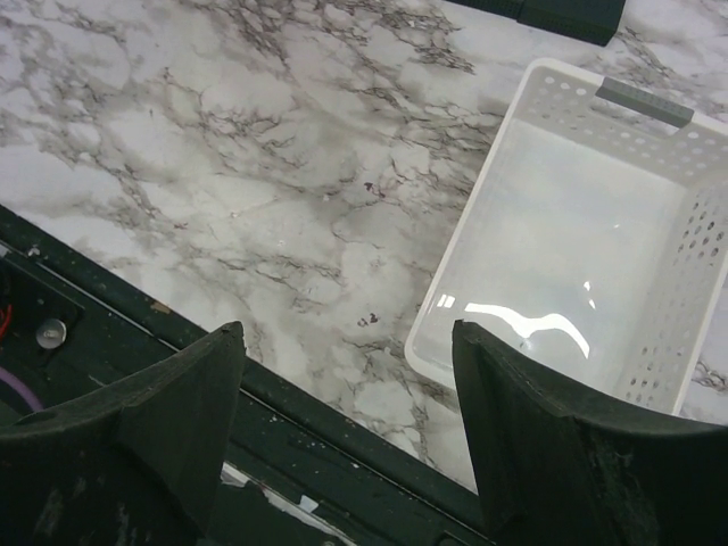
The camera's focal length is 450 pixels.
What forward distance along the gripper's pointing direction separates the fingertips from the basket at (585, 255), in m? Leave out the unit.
0.215
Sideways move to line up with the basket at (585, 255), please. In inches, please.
right: 8.7
